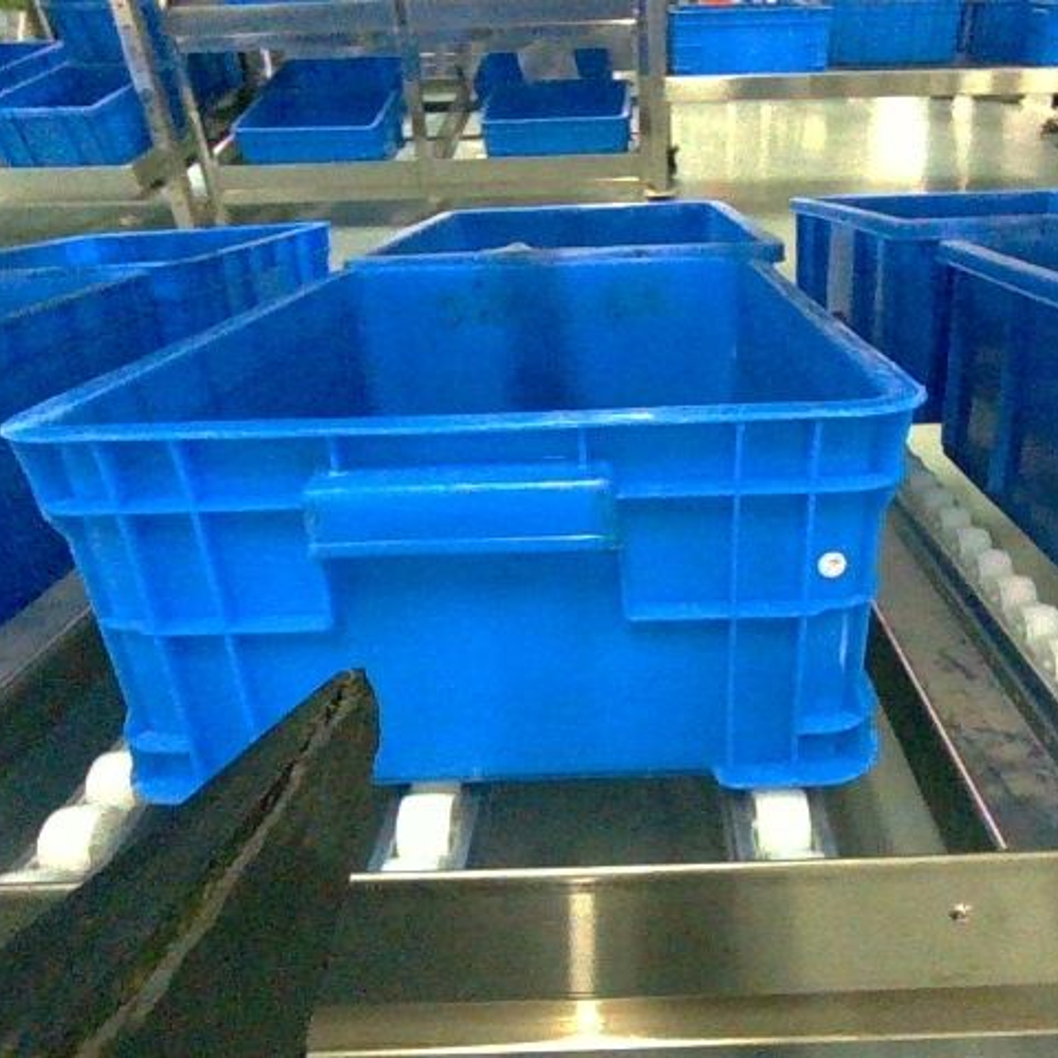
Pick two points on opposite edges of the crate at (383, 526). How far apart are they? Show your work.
Actual size: about 29.1 cm
Edge pixels: (67, 535), (883, 514)
Size in pixels = sqrt((883 - 67)^2 + (535 - 514)^2) = 816 px
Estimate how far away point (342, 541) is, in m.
0.292
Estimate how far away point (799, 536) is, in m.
0.311
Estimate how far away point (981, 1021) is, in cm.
33.2
